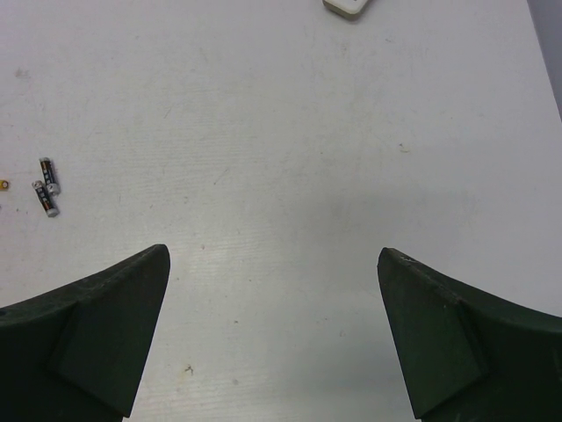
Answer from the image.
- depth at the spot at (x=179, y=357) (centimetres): 32.5
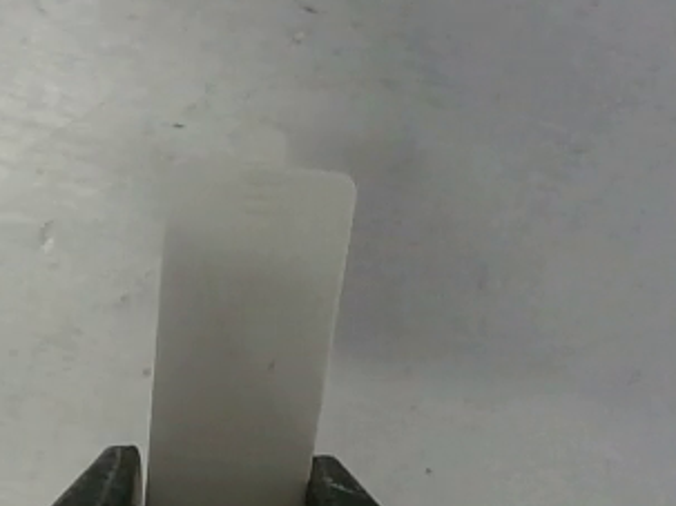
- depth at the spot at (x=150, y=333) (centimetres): 18.9
